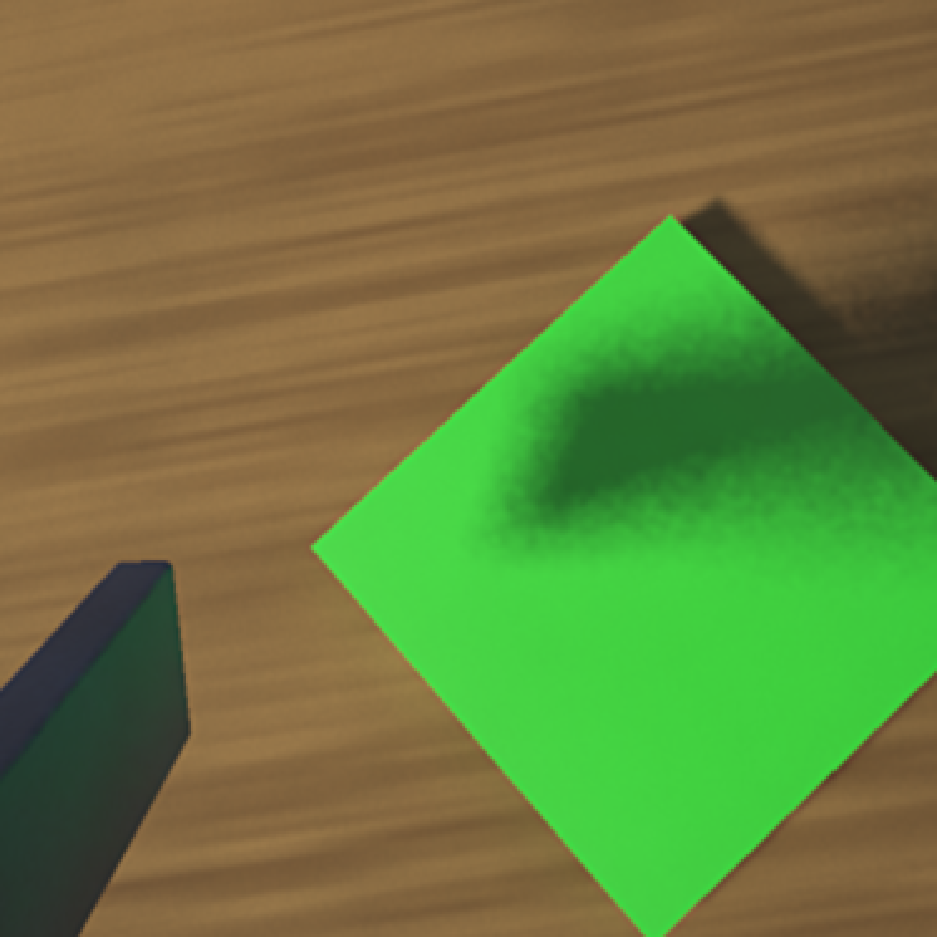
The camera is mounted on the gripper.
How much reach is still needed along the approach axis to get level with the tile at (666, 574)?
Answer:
0.035 meters
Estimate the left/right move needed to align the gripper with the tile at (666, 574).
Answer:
0.006 meters right
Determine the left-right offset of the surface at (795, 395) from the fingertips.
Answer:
0.026 meters right
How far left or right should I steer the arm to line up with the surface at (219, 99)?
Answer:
0.068 meters left
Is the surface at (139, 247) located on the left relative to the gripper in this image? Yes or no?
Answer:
Yes
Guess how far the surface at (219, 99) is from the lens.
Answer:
0.184 meters
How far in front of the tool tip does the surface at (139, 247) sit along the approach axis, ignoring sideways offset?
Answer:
0.069 meters
